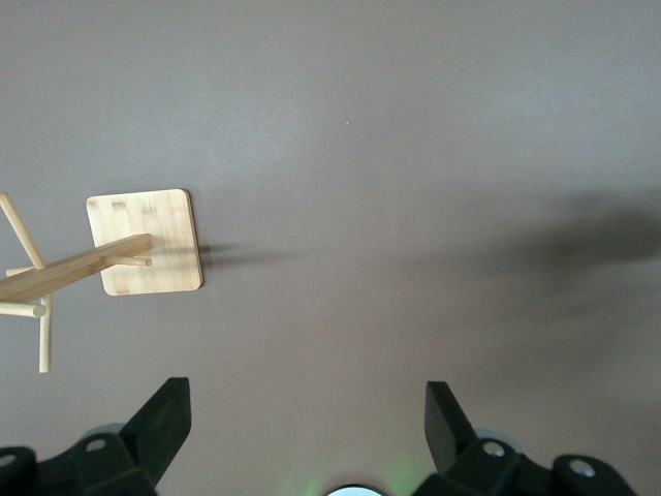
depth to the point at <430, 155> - 22.9 inches
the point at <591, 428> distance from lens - 26.4 inches
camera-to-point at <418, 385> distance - 26.2 inches
